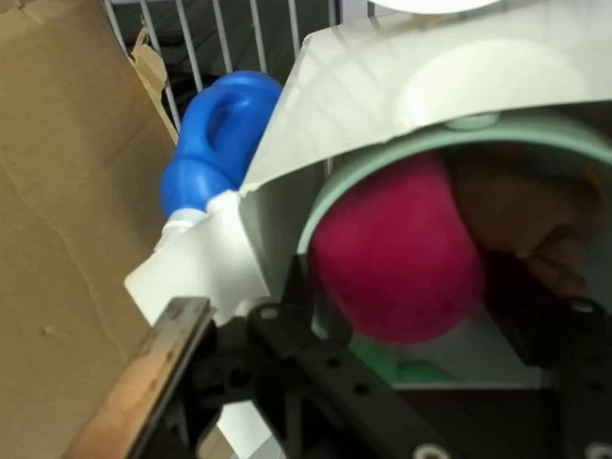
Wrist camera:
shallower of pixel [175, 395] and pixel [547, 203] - pixel [175, 395]
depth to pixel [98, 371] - 9.5 in
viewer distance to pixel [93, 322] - 9.3 in
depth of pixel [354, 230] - 5.7 in
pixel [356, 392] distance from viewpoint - 3.3 in
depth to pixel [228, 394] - 4.3 in
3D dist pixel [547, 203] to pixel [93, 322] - 8.1 in
